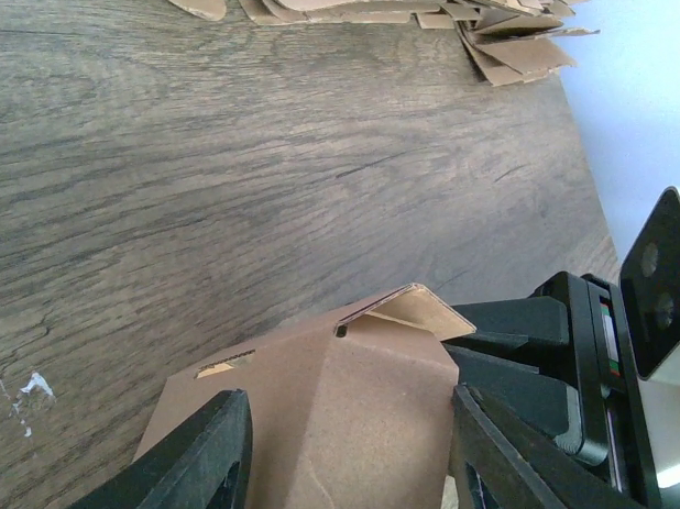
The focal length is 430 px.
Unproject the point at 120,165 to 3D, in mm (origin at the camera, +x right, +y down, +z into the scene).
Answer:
(-102, -41, 200)

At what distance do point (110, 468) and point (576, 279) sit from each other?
20.3 cm

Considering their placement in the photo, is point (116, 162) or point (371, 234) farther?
point (371, 234)

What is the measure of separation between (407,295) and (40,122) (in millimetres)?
174

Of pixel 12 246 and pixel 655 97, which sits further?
pixel 655 97

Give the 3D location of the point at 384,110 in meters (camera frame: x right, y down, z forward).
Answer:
(0.033, -0.107, 0.321)

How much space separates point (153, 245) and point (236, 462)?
0.481 feet

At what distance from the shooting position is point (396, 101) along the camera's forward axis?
33.2cm

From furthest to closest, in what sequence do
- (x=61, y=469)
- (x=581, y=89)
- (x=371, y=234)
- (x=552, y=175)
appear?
(x=581, y=89) → (x=552, y=175) → (x=371, y=234) → (x=61, y=469)

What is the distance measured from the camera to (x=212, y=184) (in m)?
0.23

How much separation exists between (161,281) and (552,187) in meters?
0.43

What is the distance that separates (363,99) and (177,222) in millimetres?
167

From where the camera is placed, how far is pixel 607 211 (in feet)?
1.99

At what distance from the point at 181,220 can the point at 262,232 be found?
0.146 ft

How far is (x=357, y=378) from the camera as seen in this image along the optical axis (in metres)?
0.09

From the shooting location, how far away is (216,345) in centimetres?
21.4

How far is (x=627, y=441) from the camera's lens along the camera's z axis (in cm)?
13.3

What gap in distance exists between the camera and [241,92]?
0.811ft

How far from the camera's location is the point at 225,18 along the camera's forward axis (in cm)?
24.8

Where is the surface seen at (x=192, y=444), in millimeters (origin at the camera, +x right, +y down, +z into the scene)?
(-23, 30, 68)

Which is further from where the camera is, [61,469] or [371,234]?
[371,234]

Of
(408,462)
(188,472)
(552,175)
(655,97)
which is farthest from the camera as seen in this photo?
(655,97)

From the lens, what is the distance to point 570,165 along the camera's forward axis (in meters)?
0.52
